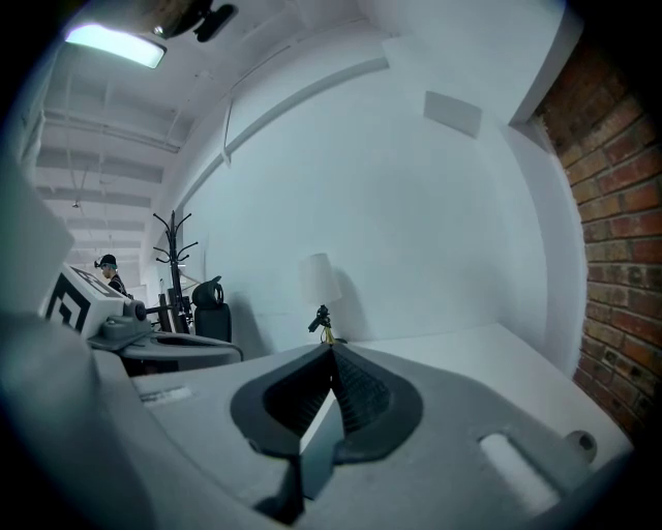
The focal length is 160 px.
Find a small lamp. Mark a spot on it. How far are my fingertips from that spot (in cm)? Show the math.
Where the fingertips would meet: pixel (321, 337), depth ~ 10.7 cm
Small lamp: pixel (321, 288), depth ~ 52.6 cm
Ahead = object depth - fingertip depth = 52.6 - 10.7 = 41.9 cm
Right of the fingertips ~ -2.8 cm
Down from the fingertips ~ 2.9 cm
Distance = sqrt(ahead**2 + right**2 + down**2) = sqrt(41.9**2 + (-2.8)**2 + 2.9**2) = 42.1 cm
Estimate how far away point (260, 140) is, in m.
0.890
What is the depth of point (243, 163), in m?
0.954
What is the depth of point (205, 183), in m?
1.224
